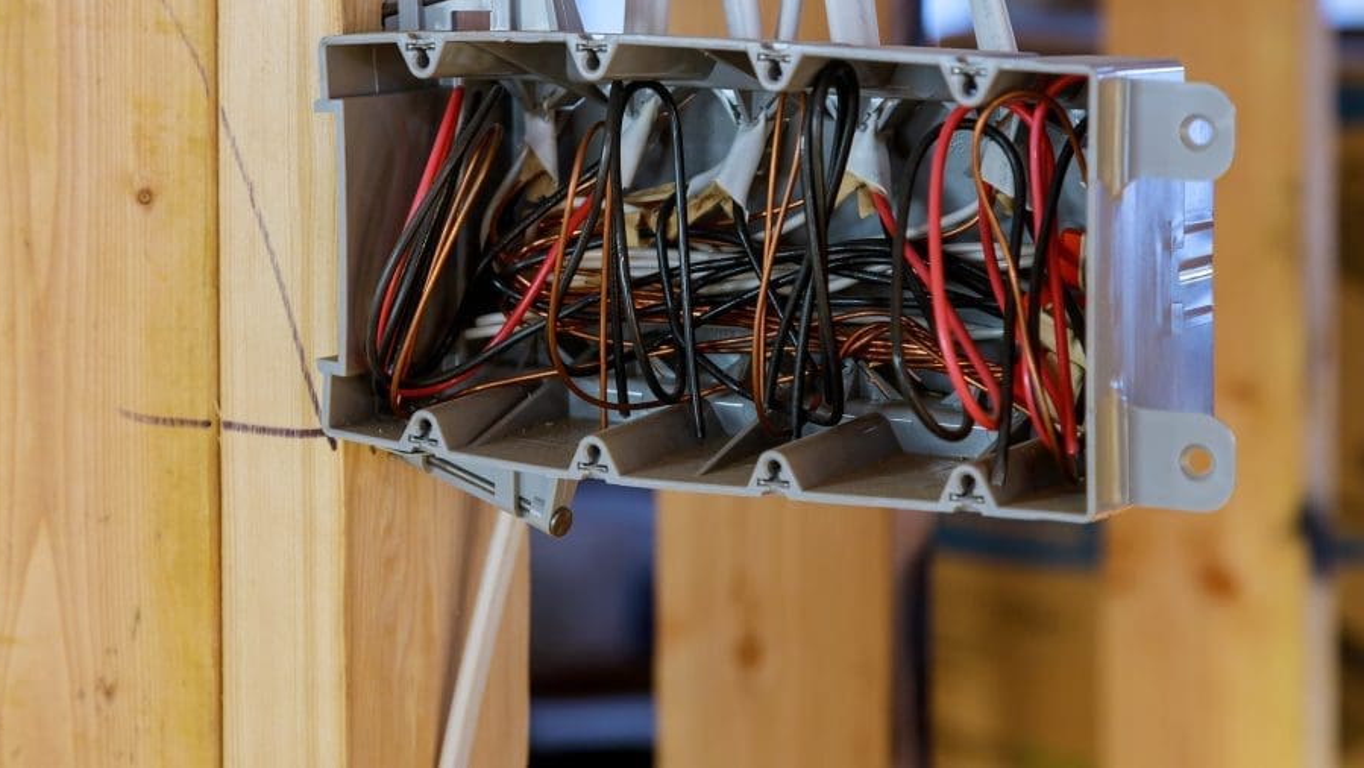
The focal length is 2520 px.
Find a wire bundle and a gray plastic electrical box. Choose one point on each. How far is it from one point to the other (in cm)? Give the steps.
Wire bundle: at (751, 270), depth: about 58.7 cm
Gray plastic electrical box: at (888, 439), depth: about 57.4 cm
Difference in the image plane: about 4.9 cm
Depth difference = 58.7 - 57.4 = 1.3 cm
Distance = sqrt(difference in the image plane^2 + depth difference^2) = sqrt(4.9^2 + 1.3^2) = 5.1 cm
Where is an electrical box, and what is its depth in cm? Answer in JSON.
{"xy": [753, 261], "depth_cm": 57.7}
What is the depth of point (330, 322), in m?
0.601
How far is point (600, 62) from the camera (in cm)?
54.6
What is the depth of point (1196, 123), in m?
0.508
